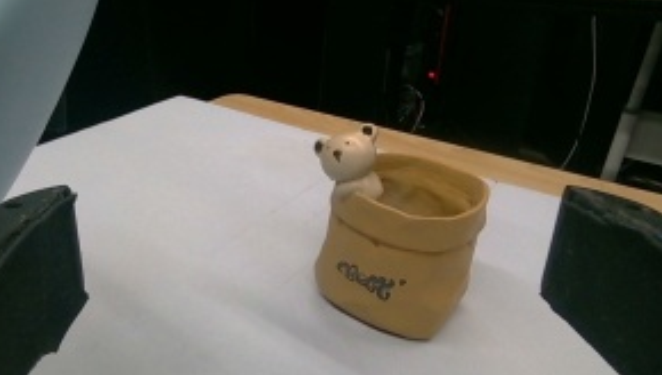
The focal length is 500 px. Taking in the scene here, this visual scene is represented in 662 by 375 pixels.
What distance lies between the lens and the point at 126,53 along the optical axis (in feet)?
4.277

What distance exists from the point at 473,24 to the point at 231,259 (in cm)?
170.7

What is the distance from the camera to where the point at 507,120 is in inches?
68.95

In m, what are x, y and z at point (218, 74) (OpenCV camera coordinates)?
(-0.366, -0.364, 1.568)

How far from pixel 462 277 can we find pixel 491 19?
1.665 m

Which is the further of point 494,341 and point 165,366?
point 494,341

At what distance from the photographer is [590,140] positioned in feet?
5.311

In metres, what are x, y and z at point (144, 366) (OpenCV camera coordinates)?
(-0.094, 0.090, 0.238)

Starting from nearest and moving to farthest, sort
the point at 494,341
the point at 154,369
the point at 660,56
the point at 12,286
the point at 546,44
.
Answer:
1. the point at 12,286
2. the point at 154,369
3. the point at 494,341
4. the point at 660,56
5. the point at 546,44

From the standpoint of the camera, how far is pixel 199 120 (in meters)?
0.544

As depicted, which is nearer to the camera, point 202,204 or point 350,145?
point 350,145

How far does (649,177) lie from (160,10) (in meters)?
1.651

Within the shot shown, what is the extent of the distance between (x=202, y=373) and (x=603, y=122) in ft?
5.307

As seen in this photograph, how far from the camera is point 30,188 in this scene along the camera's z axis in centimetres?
38.7

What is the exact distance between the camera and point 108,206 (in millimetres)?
370

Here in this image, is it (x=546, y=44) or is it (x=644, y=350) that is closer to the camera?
(x=644, y=350)

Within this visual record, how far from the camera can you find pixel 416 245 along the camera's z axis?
0.239 metres

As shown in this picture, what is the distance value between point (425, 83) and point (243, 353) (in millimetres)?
1893

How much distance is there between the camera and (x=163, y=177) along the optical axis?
0.418m

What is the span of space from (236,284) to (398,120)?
5.633 ft

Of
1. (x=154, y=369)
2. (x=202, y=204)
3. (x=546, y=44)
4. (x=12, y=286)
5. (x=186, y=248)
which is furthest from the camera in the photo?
(x=546, y=44)

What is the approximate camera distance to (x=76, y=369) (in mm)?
233

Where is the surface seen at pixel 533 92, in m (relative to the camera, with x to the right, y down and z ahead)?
(0.633, -0.300, 1.661)
